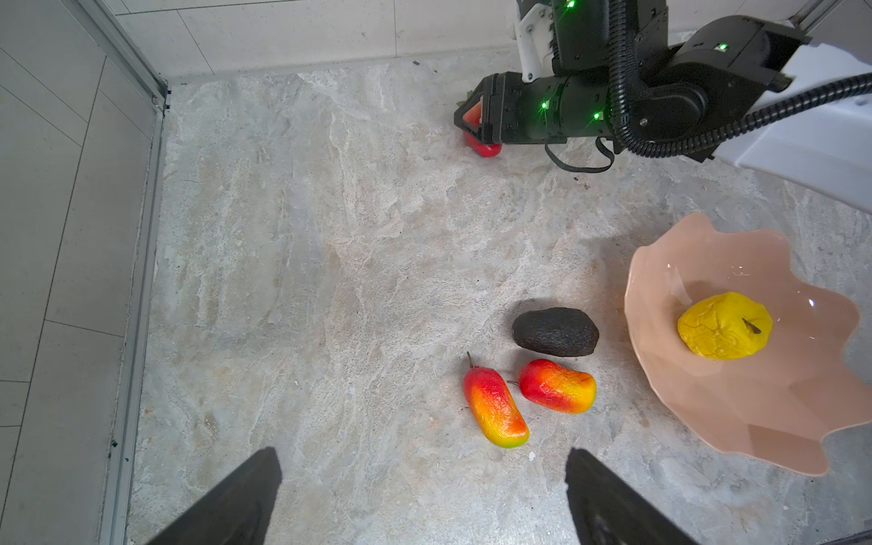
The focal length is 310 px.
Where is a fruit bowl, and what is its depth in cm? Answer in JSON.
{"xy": [764, 403], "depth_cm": 34.0}
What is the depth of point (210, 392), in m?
0.341
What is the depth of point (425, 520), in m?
0.308
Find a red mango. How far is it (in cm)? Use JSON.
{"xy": [555, 387], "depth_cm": 32.0}
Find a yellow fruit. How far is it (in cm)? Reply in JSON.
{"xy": [725, 328], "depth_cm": 33.2}
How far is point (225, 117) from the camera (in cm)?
45.8
